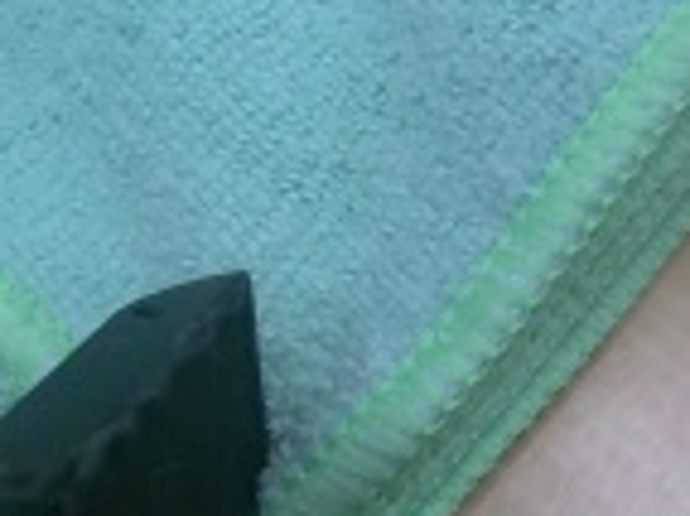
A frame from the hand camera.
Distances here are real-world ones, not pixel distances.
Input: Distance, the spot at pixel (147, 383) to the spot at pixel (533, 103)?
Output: About 40 mm, straight-line.
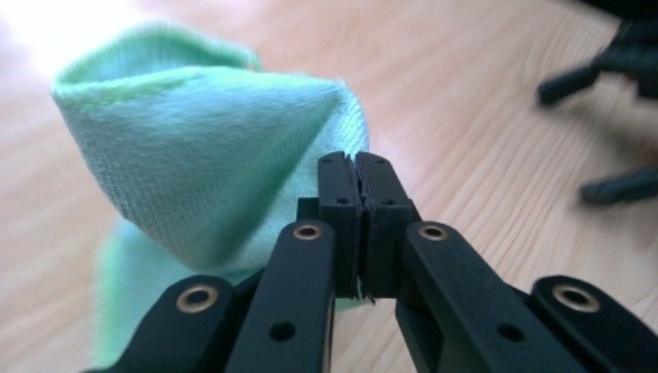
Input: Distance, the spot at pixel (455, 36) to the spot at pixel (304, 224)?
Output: About 321 mm, straight-line.
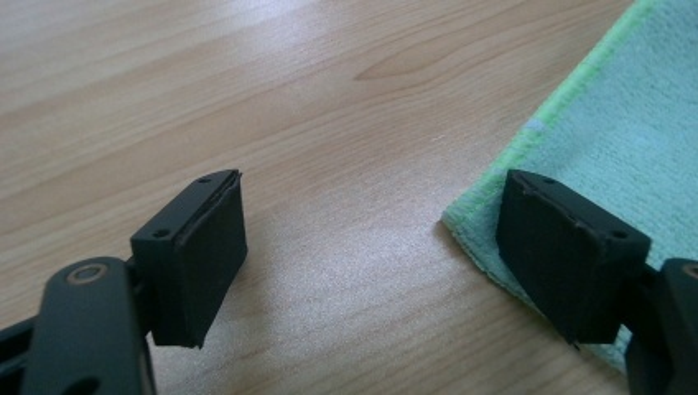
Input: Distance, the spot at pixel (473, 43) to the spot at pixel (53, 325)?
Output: About 153 mm, straight-line.
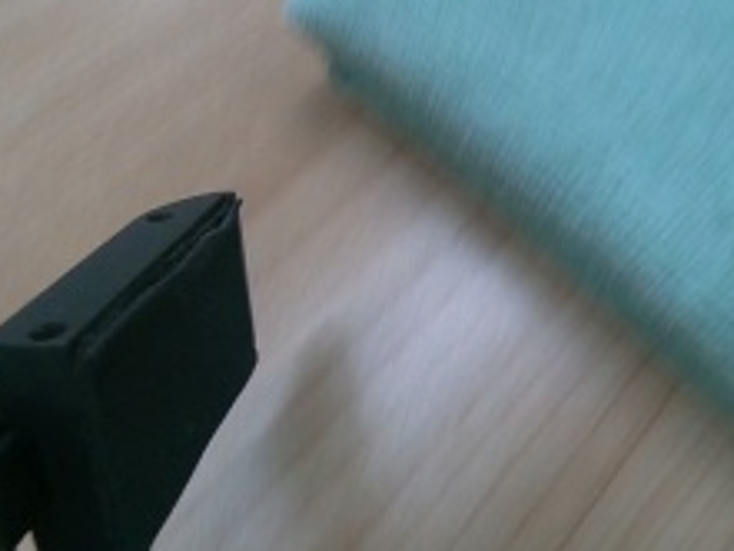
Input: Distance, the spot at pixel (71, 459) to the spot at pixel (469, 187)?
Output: About 78 mm, straight-line.
